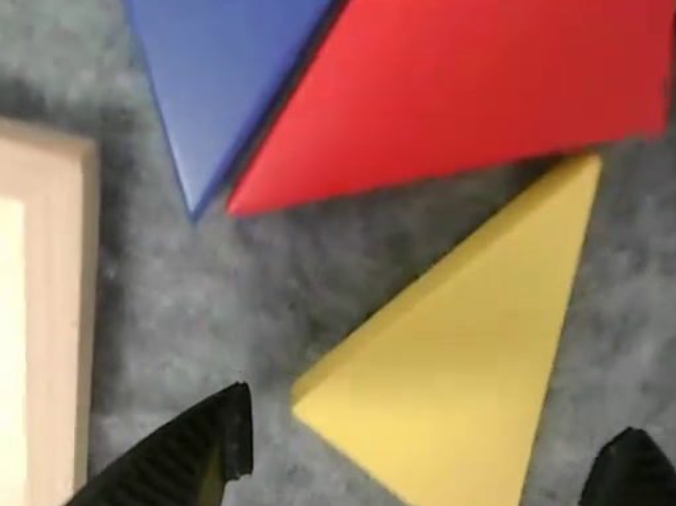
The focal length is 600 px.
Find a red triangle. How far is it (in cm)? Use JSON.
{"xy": [425, 83], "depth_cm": 8.8}
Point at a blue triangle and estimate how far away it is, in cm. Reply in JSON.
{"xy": [222, 50], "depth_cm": 8.8}
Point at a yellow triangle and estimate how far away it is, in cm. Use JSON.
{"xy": [431, 394], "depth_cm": 11.8}
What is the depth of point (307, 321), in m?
0.121
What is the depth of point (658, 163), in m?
0.102
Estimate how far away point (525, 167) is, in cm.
10.4
